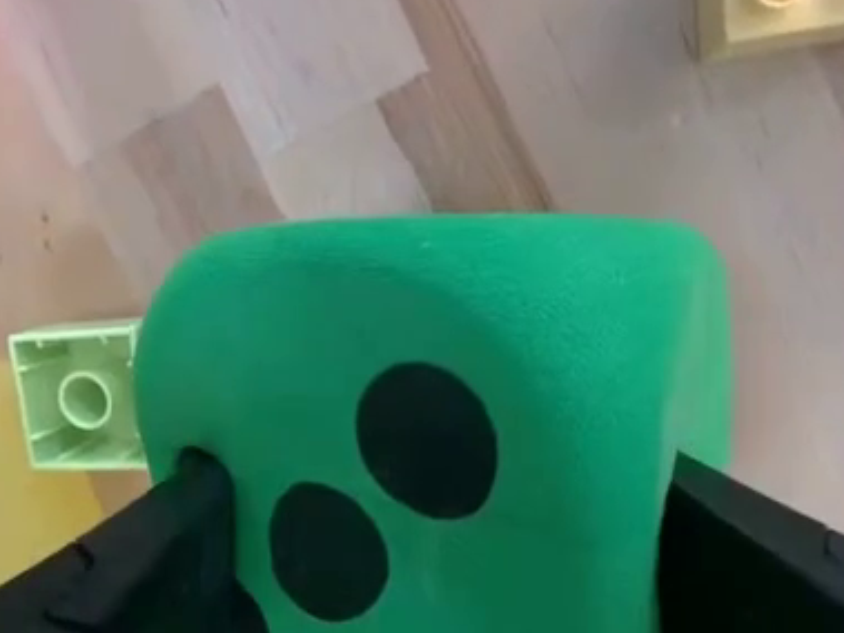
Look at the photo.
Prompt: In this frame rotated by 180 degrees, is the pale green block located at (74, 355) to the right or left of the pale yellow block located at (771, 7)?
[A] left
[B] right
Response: [B] right

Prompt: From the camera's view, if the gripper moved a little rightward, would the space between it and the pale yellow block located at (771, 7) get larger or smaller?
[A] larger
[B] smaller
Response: [B] smaller

